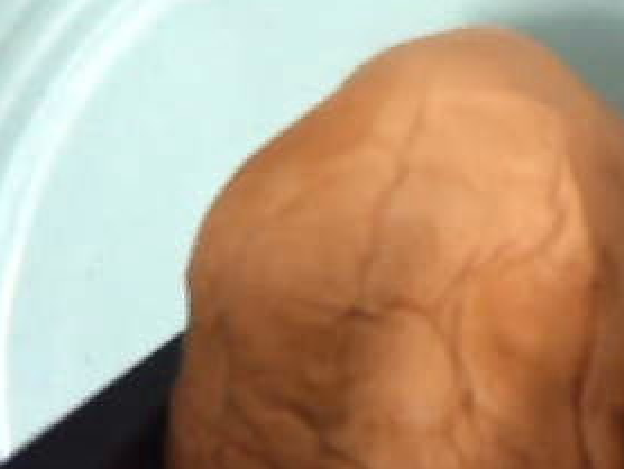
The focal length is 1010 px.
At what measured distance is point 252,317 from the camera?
0.304 ft

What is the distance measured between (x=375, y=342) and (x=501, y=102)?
1.07 inches

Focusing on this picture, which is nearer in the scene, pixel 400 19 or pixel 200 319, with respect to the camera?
pixel 200 319

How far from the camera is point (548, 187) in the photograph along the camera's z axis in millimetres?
91

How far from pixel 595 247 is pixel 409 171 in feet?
0.060

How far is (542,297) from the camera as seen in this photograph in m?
0.089

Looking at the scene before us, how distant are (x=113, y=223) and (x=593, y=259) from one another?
0.293ft

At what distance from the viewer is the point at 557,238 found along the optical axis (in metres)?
0.090

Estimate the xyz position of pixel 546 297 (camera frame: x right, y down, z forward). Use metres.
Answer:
(0.021, 0.006, 0.089)

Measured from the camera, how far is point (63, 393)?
0.164 metres

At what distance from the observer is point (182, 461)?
0.096 meters

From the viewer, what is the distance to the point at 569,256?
0.295ft

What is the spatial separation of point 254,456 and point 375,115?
34mm

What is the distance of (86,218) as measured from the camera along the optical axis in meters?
0.162

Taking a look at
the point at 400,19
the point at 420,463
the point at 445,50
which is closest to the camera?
the point at 420,463

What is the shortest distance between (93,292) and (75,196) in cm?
1.5

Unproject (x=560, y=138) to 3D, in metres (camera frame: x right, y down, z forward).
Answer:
(0.024, -0.009, 0.095)

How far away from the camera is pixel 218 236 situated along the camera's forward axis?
0.099 m

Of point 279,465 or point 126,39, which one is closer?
point 279,465

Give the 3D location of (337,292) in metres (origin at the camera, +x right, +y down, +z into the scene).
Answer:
(0.002, 0.005, 0.090)

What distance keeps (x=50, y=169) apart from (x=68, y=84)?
0.014 metres

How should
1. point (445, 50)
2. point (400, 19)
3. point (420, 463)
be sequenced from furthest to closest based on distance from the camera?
point (400, 19) → point (445, 50) → point (420, 463)
